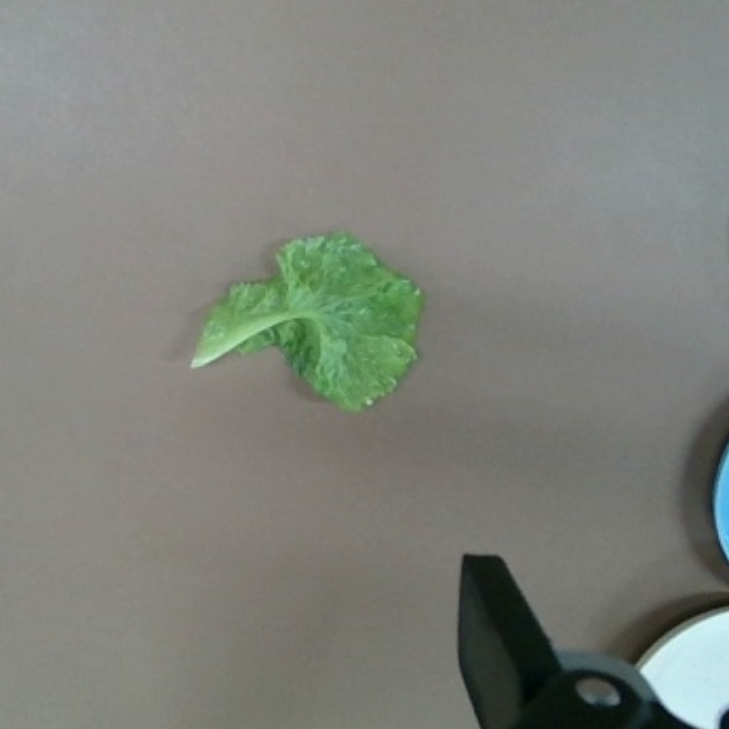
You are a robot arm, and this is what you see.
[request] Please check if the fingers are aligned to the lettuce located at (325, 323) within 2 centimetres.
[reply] No.
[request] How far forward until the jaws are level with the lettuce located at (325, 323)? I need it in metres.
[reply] That'd be 0.437 metres.
